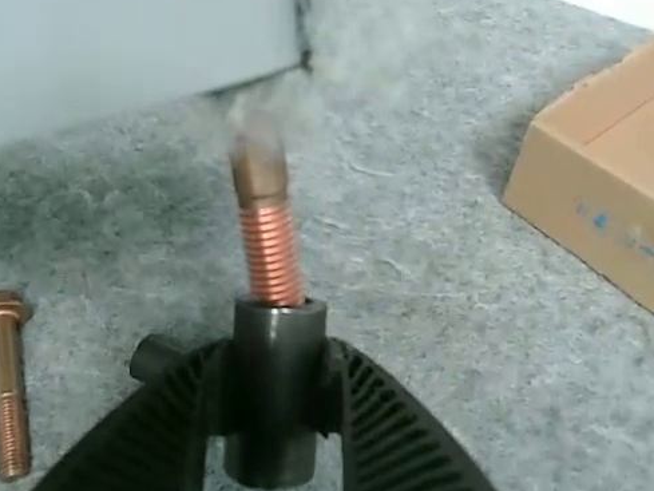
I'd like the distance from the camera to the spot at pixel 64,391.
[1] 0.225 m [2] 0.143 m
1
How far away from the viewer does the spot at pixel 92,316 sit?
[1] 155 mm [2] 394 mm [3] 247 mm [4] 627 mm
3
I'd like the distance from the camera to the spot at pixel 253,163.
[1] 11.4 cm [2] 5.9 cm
1
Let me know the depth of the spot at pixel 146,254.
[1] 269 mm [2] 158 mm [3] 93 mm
1
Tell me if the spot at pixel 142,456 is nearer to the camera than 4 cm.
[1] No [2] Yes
1
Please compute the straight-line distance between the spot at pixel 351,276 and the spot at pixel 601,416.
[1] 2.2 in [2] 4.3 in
2
